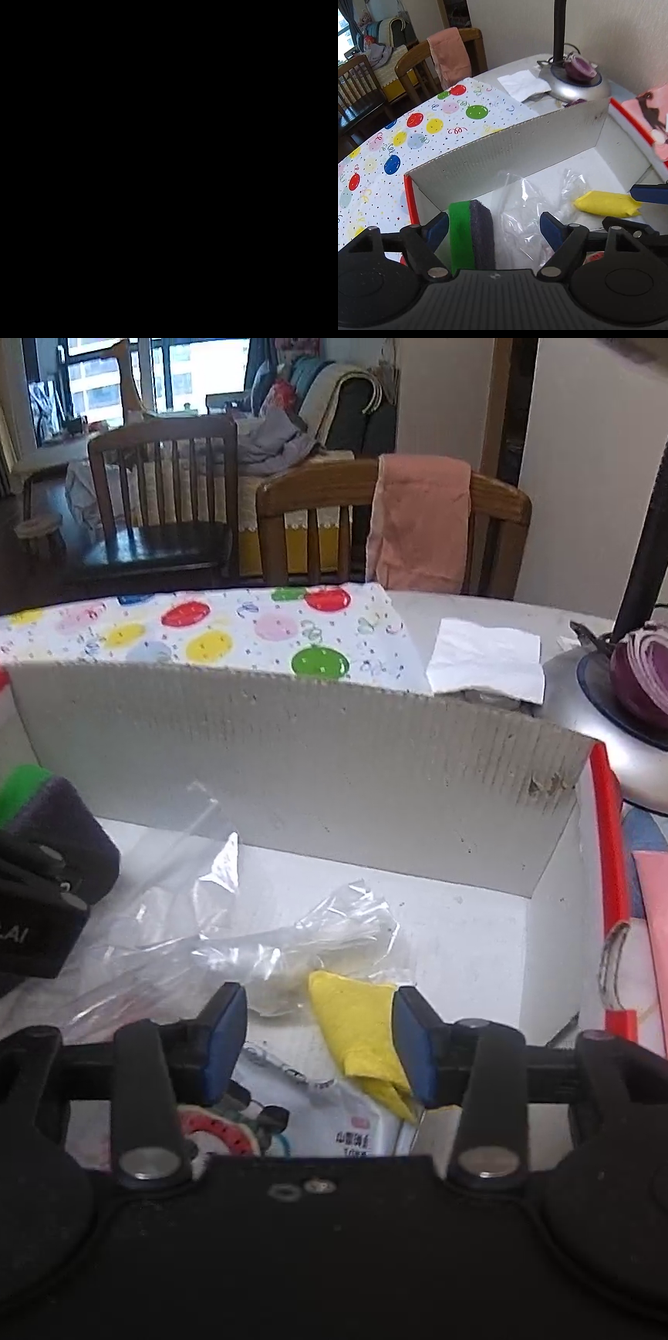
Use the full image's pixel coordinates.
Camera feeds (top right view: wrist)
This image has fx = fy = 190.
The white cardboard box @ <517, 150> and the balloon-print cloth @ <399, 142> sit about 11 in from each other.
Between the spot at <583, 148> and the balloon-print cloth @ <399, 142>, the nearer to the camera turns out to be the spot at <583, 148>.
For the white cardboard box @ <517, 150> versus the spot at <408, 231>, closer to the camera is the spot at <408, 231>.
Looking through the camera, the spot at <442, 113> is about 16 in away.
